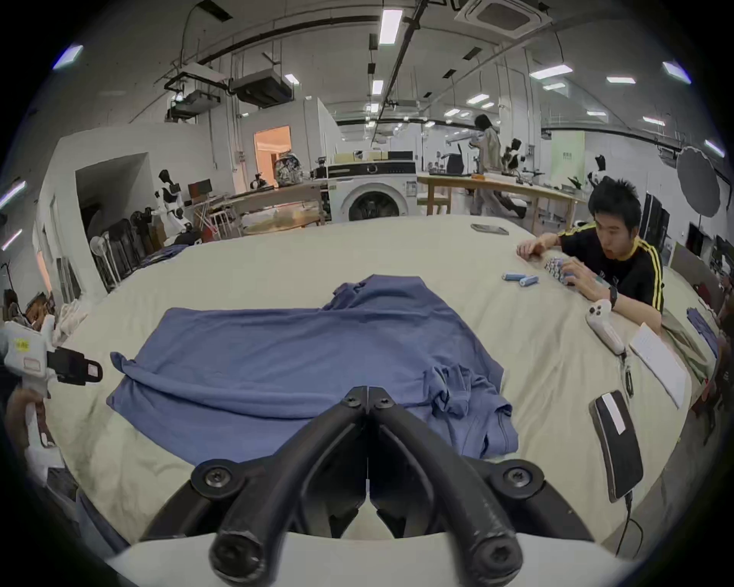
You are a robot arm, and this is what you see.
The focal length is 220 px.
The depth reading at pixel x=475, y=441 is 0.171 metres.
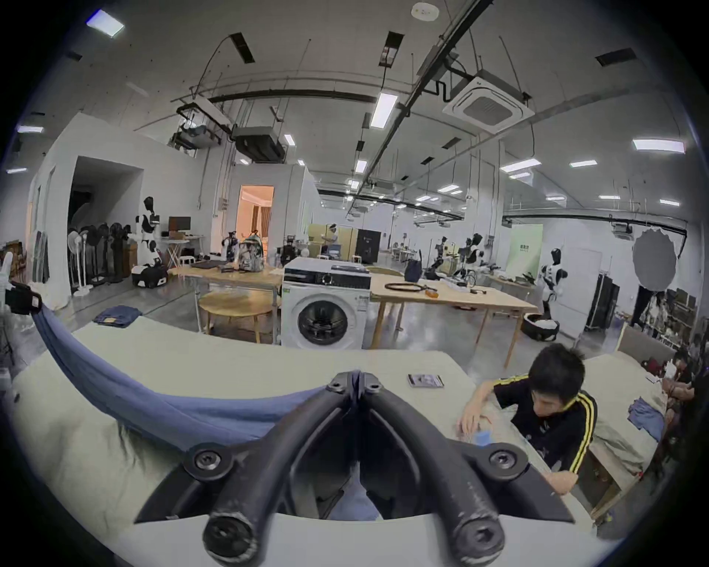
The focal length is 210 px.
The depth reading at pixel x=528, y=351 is 2.199 metres.
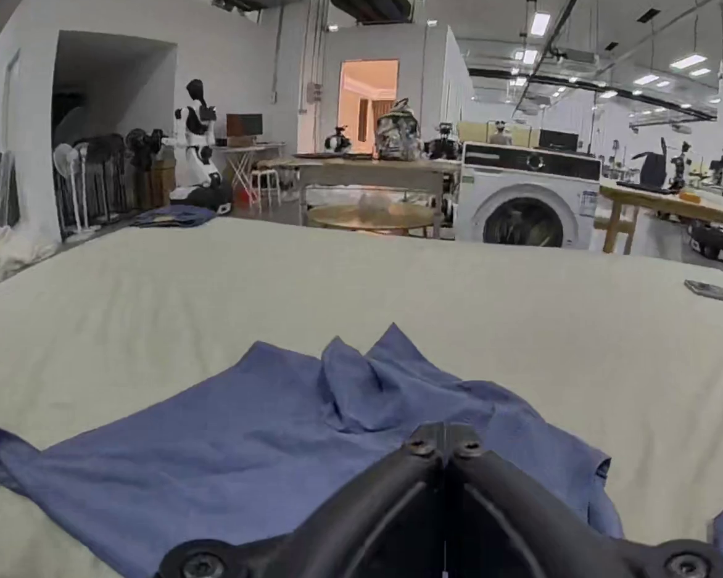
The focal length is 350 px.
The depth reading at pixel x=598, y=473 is 0.242 metres.
